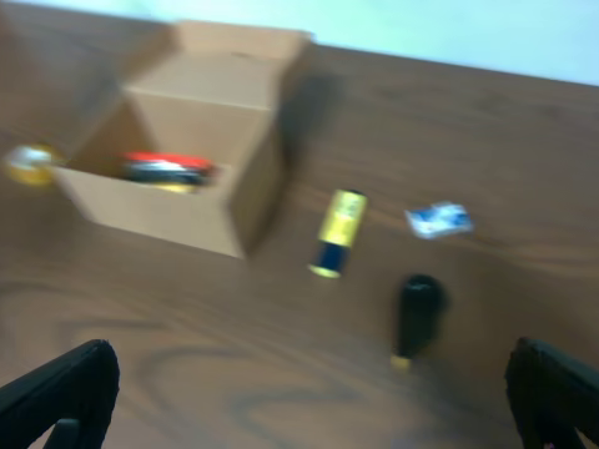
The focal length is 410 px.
the yellow highlighter @ (348, 206) width across: 4 cm
camera-to-yellow highlighter @ (348, 206) distance: 46 cm
